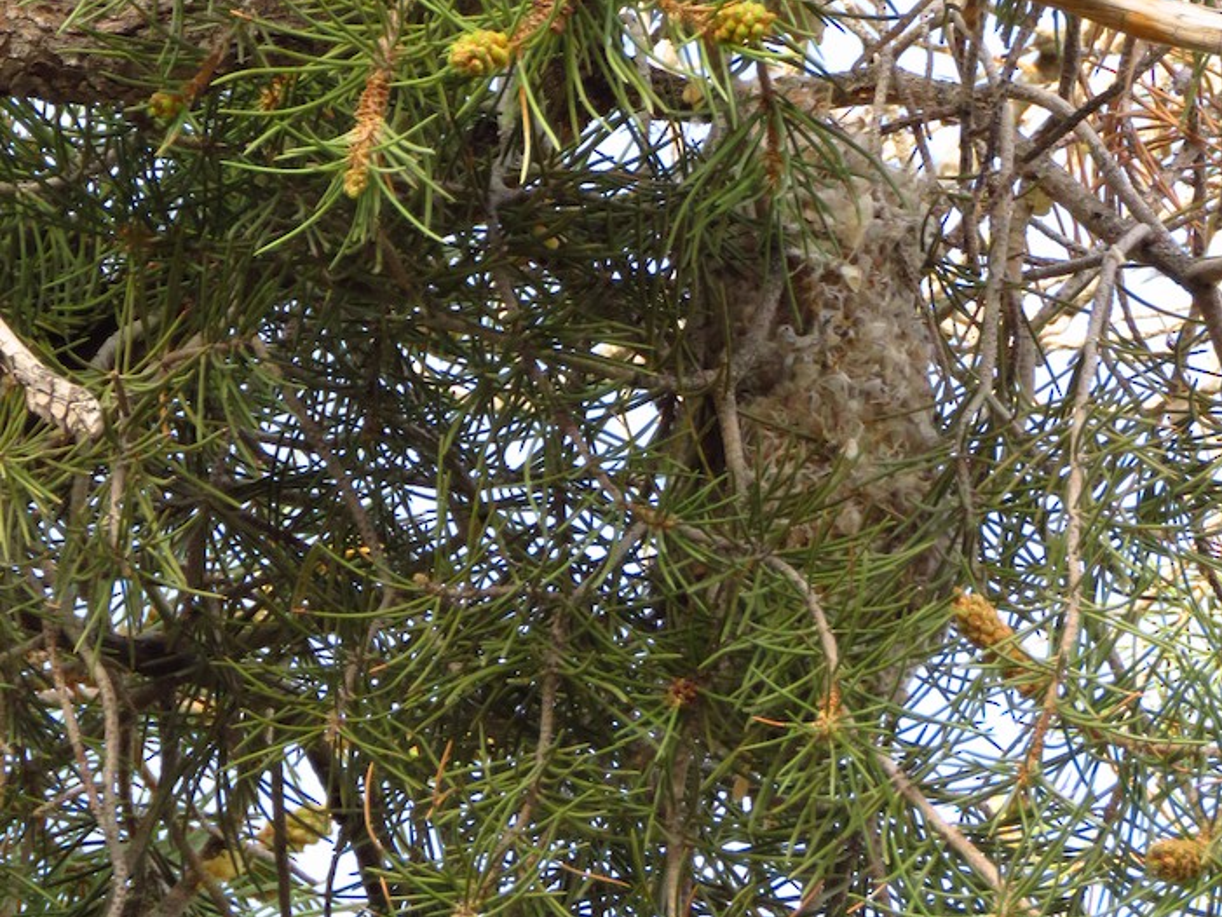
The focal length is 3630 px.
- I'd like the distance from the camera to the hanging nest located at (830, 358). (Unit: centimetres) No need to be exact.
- approx. 147 cm
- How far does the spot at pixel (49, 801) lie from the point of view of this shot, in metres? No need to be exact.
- approx. 1.53 m
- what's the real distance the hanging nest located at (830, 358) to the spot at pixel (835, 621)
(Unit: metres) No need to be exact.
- approx. 0.20 m
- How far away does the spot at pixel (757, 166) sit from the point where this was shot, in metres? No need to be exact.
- approx. 1.33 m
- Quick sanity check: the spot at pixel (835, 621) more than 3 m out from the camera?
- no
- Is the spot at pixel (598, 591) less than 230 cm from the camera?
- yes
